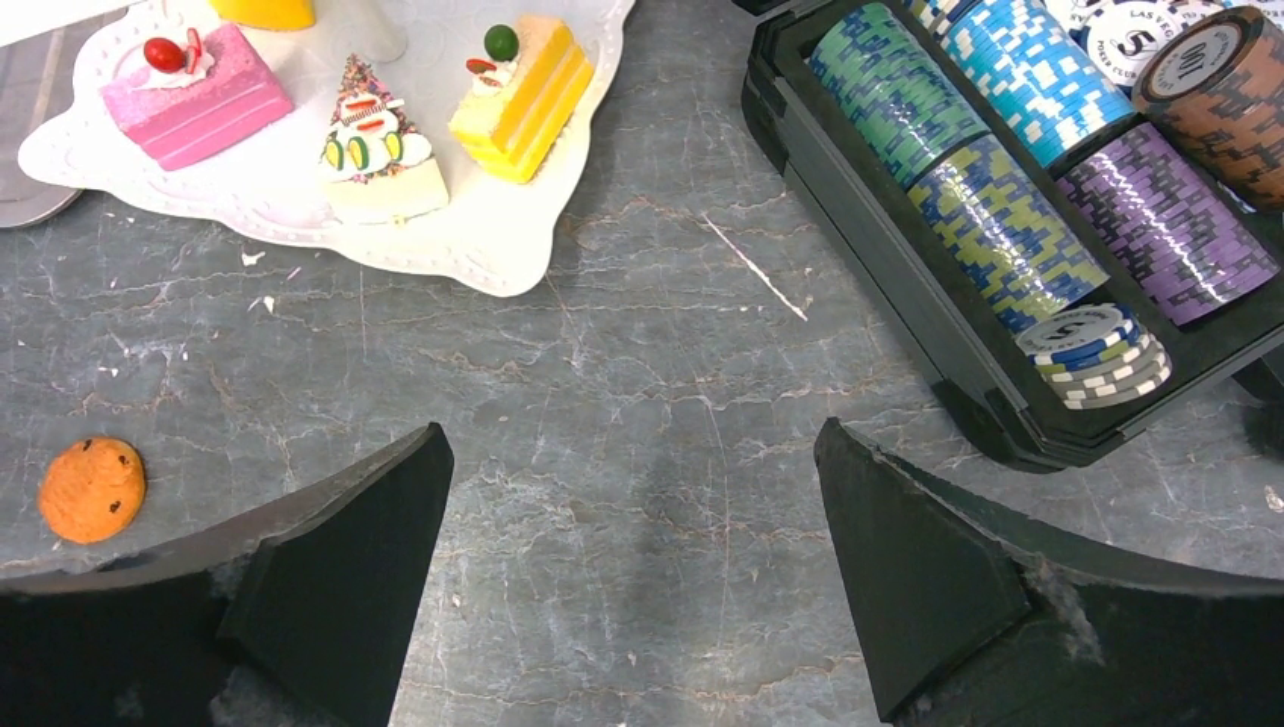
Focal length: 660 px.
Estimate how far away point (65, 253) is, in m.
0.304
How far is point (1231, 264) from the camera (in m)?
0.220
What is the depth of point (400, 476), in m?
0.119
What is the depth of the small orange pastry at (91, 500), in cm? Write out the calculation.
Actual size ~ 4.3 cm
Edge pixels: (91, 438), (91, 542)
Size in the image = 542 - 438 = 104 px
Distance from the camera = focal length * actual size / size in the image = 660 * 4.3 / 104 = 27.3 cm
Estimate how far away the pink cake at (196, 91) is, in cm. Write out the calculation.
Actual size ~ 6.5 cm
Edge pixels: (125, 133), (258, 55)
Size in the image = sqrt((258 - 125)**2 + (133 - 55)**2) = 154 px
Distance from the camera = focal length * actual size / size in the image = 660 * 6.5 / 154 = 27.9 cm
